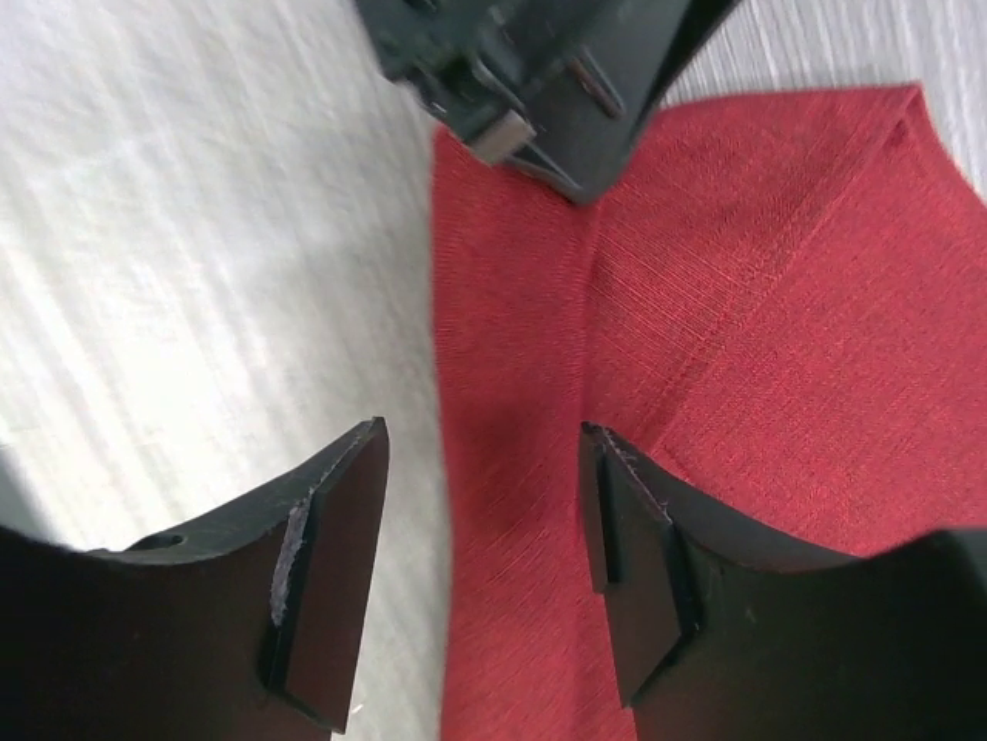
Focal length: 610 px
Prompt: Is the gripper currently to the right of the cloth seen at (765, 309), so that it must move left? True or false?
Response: False.

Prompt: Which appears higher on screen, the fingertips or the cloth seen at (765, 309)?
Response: The cloth seen at (765, 309).

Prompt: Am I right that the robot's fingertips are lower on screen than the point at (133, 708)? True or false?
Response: False.

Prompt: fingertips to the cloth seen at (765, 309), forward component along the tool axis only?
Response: 6.7 cm.

